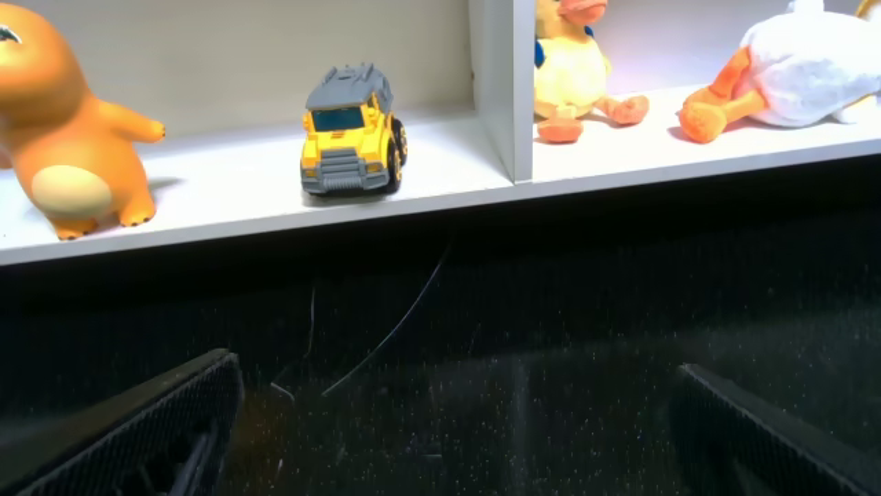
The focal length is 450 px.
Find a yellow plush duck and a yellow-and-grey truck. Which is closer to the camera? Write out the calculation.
Yellow plush duck: at (571, 69), depth ≈ 34.0 cm
Yellow-and-grey truck: at (354, 131), depth ≈ 29.2 cm
Depths: 29.2 < 34.0
Closer to the camera: yellow-and-grey truck
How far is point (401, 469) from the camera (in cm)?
23.6
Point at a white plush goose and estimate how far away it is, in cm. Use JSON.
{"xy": [799, 69], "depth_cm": 29.4}
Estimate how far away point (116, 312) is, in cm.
37.5
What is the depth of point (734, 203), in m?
0.417
